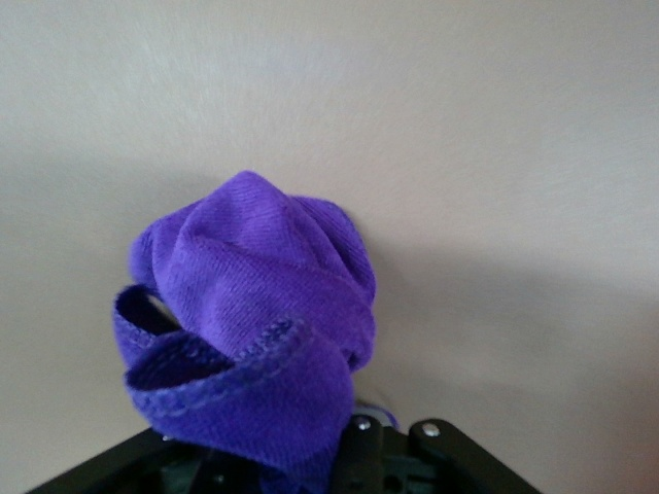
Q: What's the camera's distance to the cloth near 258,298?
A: Somewhere near 0.115 m.
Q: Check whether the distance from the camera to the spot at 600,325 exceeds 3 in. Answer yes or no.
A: yes
